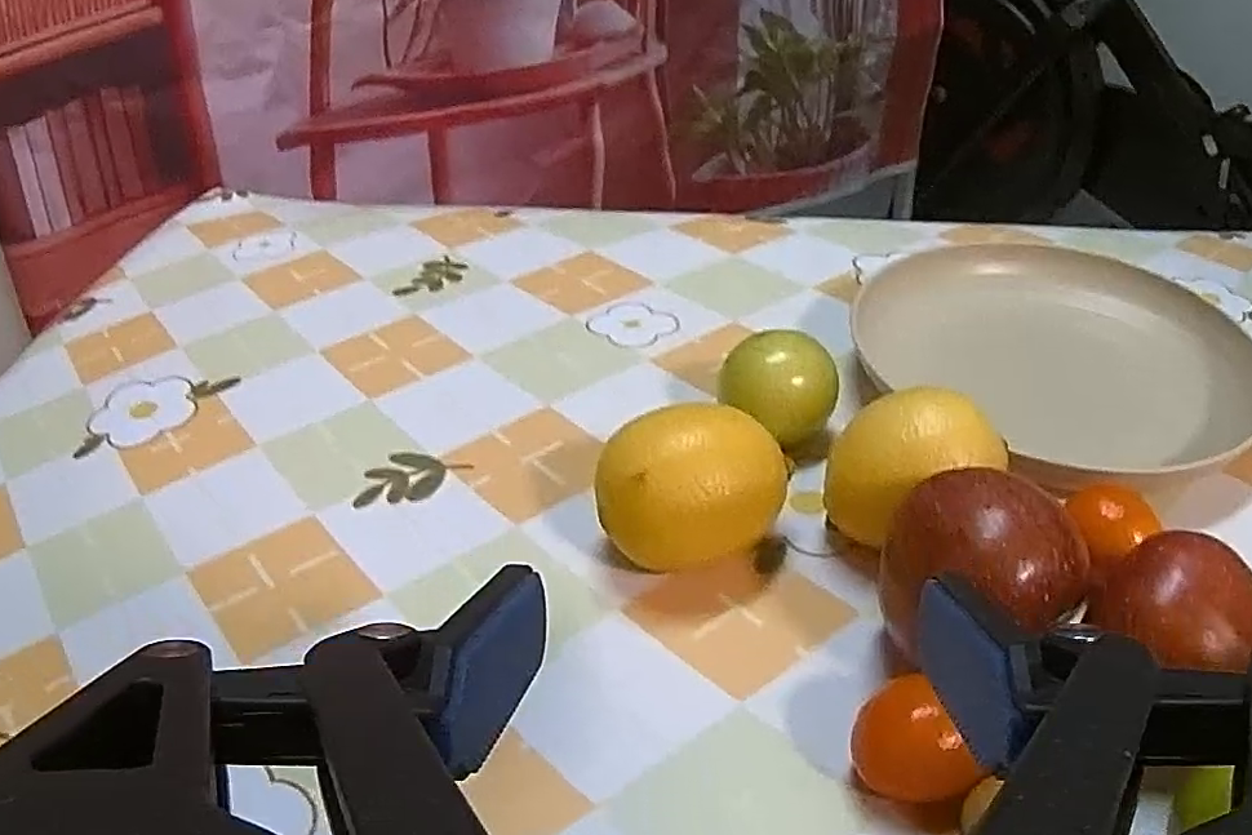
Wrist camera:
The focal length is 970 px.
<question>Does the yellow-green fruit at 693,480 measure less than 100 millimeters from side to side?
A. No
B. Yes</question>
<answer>B</answer>
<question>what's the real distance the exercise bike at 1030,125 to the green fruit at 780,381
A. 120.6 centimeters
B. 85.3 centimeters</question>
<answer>A</answer>
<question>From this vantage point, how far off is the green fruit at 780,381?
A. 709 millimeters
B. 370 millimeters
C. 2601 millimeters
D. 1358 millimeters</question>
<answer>B</answer>
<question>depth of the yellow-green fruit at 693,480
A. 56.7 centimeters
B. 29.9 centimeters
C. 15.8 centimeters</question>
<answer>B</answer>
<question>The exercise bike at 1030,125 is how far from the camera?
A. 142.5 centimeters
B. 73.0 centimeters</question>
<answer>A</answer>
